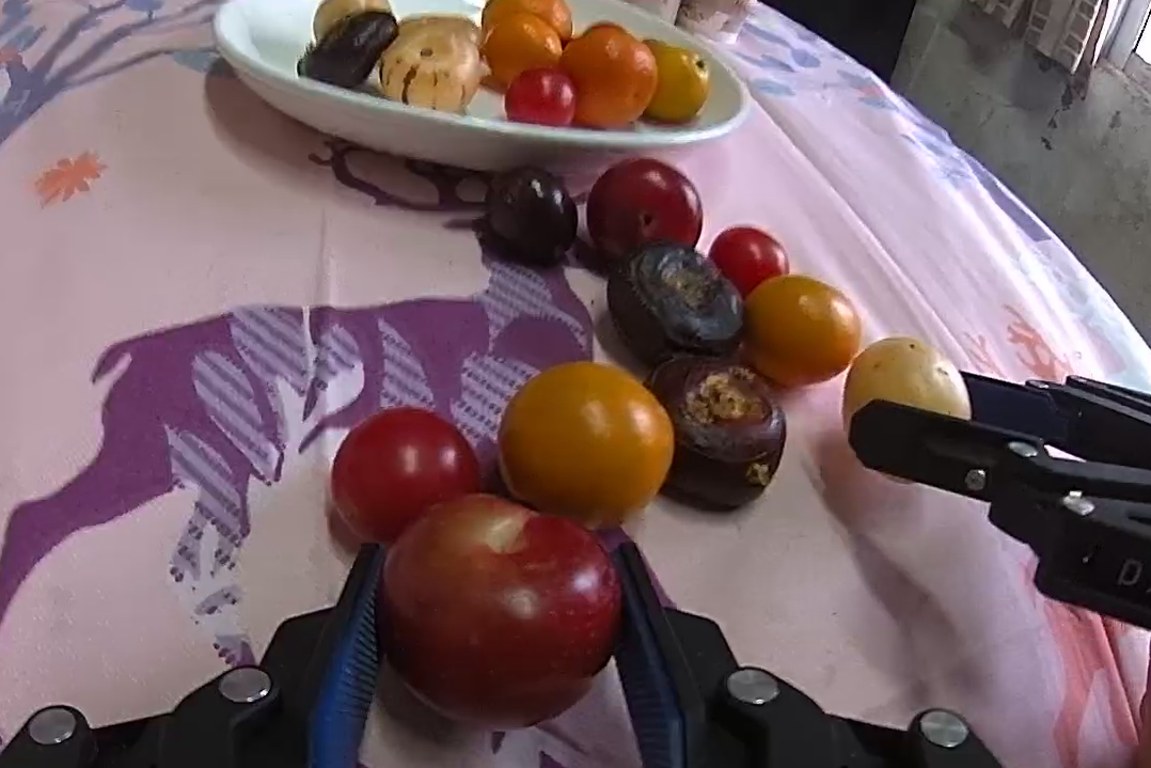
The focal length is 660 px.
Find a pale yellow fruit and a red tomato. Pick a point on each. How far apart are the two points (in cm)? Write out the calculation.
Pale yellow fruit: pixel (894, 369), depth ≈ 16.0 cm
Red tomato: pixel (401, 460), depth ≈ 12.6 cm
Difference in the image plane ≈ 13.1 cm
Depth difference = 16.0 - 12.6 = 3.4 cm
Distance = √(difference in the image plane² + depth difference²) = √(13.1² + 3.4²) = 13.5 cm
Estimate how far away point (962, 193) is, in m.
0.333
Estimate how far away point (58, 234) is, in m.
0.185
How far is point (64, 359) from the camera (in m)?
0.154
